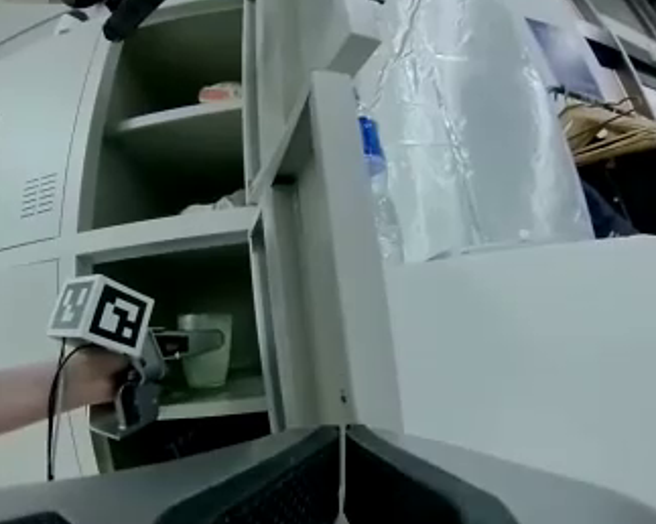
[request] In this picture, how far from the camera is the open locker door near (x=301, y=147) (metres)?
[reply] Approx. 0.184 m
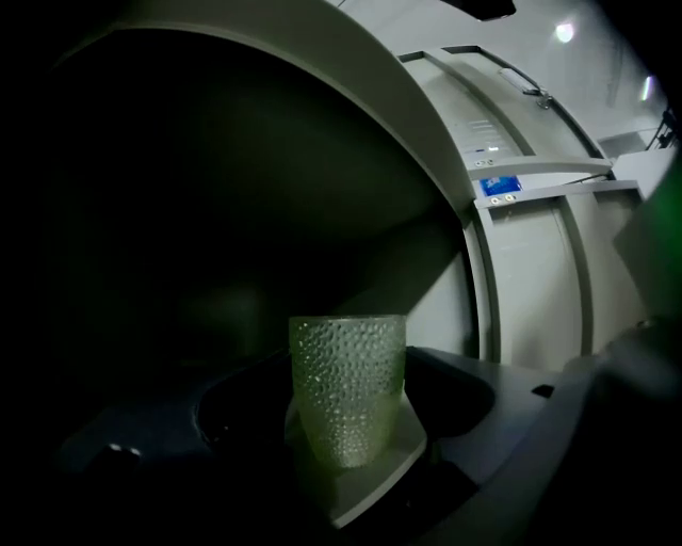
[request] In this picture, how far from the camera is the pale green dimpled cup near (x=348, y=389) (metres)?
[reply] Approx. 0.070 m
